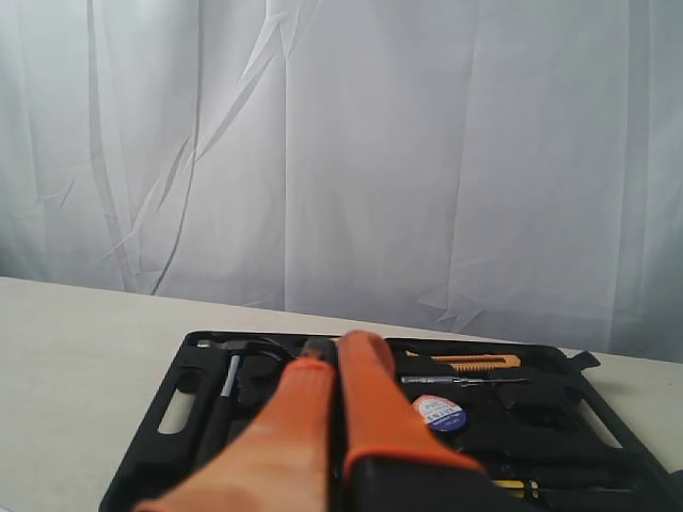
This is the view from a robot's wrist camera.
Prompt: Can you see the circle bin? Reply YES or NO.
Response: NO

Prompt: Given 800mm, is the open black tool case at (172, 449) nearer the camera than that? Reply YES or NO. Don't guess: give "None" if it isn't shown.
Response: YES

Prompt: am i right that the spot at pixel (113, 451) is further from camera than the spot at pixel (301, 239)
Reply YES or NO.
Response: NO

Prompt: How much is the distance from the spot at pixel (110, 301) to the spot at pixel (329, 430)? Use a full sentence.
Response: The spot at pixel (110, 301) and the spot at pixel (329, 430) are 741mm apart.

